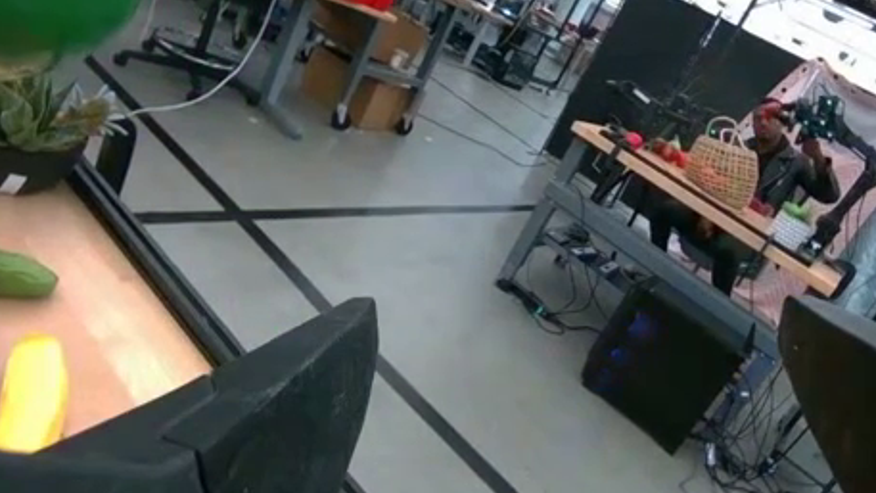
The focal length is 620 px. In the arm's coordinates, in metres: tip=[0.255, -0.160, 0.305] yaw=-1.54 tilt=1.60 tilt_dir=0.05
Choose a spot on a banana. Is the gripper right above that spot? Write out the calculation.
Banana: at (25, 394)
Spot straight below the gripper: below the image
Error right in the image ≈ -0.196 m
Error up in the image ≈ 0.206 m
Image right, in the arm's axes = (cos(yaw), sin(yaw)) = (cos(-1.54), sin(-1.54)) = (0.031, -1.000)
Image up, in the arm's axes = (-sin(yaw), cos(yaw)) = (1.000, 0.031)
Move = error right × image right + error up × image up = -0.196 × (0.031, -1.000) + 0.206 × (1.000, 0.031) = (0.200, 0.202) m
Target = tip + move = (0.255, -0.160) + (0.200, 0.202) = (0.455, 0.042) m
Distance to move = √(0.200² + 0.202²) = 0.284 m
Lined up (within 0.02 m)? 0.284 ≥ 0.02, so no
